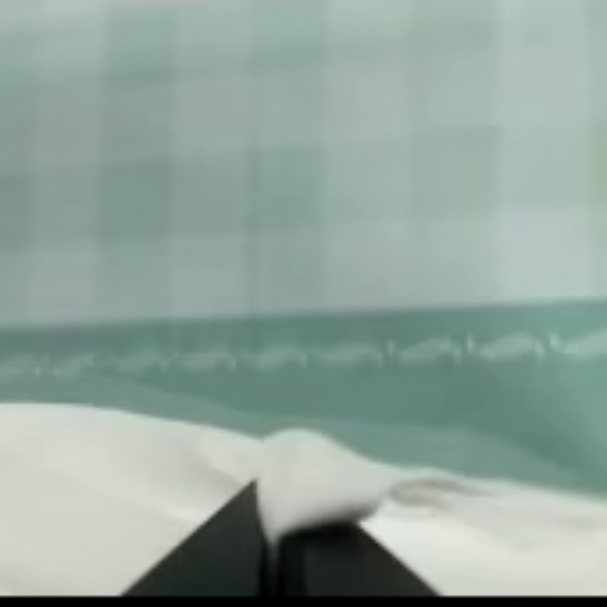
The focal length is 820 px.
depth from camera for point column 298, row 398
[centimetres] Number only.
38.9

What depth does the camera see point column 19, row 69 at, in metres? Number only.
0.448

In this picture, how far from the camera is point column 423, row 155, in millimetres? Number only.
393

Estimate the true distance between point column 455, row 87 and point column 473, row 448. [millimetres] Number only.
169

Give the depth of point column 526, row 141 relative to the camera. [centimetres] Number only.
38.2

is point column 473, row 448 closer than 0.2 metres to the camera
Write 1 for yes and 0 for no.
0

